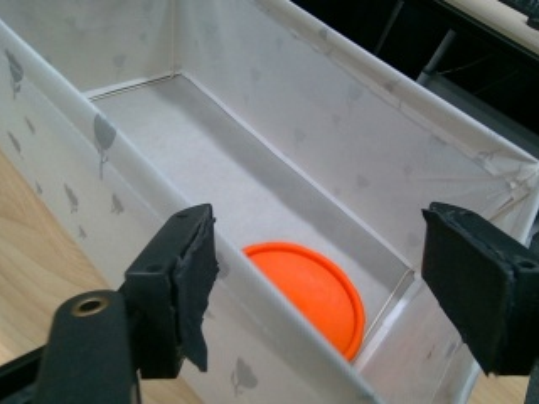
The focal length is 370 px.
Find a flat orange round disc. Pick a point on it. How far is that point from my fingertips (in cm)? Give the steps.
Where the fingertips would meet: at (318, 223), depth: about 11.2 cm
Flat orange round disc: at (309, 295), depth: about 37.0 cm
Ahead = object depth - fingertip depth = 37.0 - 11.2 = 25.8 cm
Right of the fingertips: about 1.1 cm
Down from the fingertips: about 8.8 cm
Straight-line distance = sqrt(ahead^2 + right^2 + down^2) = sqrt(25.8^2 + 1.1^2 + 8.8^2) = 27.3 cm
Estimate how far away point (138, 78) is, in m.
0.511
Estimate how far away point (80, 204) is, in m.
0.271
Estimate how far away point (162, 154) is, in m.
0.447
